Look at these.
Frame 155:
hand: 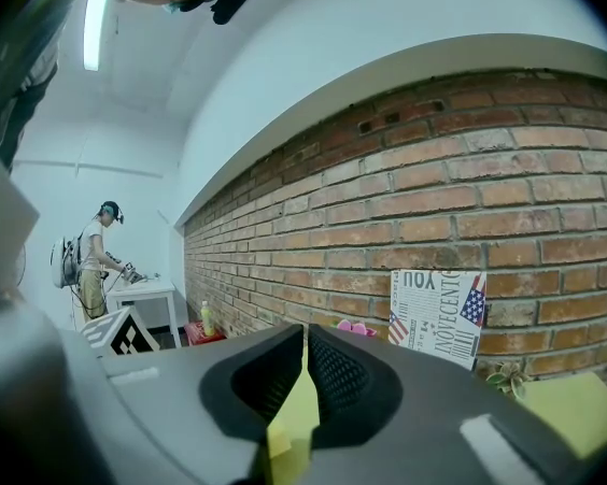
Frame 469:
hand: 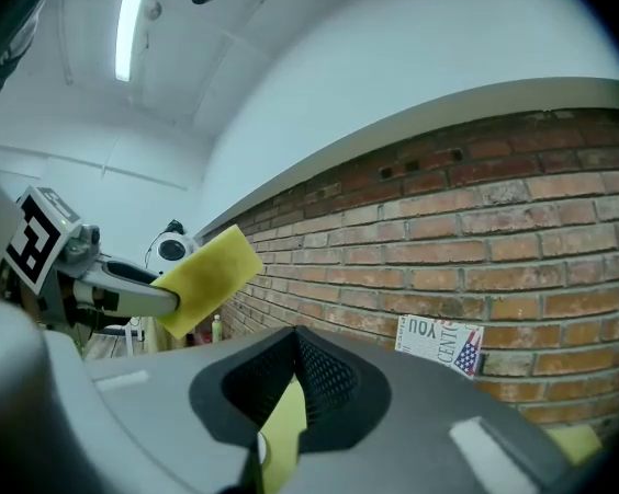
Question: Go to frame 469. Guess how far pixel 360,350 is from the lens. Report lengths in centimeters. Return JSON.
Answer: {"estimate_cm": 7.9}

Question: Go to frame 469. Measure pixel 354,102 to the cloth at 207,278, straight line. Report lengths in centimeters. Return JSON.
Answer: {"estimate_cm": 53.3}

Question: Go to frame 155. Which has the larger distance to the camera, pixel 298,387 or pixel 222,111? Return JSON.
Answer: {"estimate": "pixel 222,111"}

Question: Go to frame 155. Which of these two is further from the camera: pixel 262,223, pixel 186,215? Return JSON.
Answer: {"estimate": "pixel 186,215"}

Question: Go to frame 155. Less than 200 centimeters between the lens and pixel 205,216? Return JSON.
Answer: {"estimate": true}

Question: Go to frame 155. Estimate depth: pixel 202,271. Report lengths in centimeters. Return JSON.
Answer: {"estimate_cm": 122.6}

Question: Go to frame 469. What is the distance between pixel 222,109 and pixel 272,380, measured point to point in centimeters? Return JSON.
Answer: {"estimate_cm": 277.7}

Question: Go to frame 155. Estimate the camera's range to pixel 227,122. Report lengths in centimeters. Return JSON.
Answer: {"estimate_cm": 67.9}

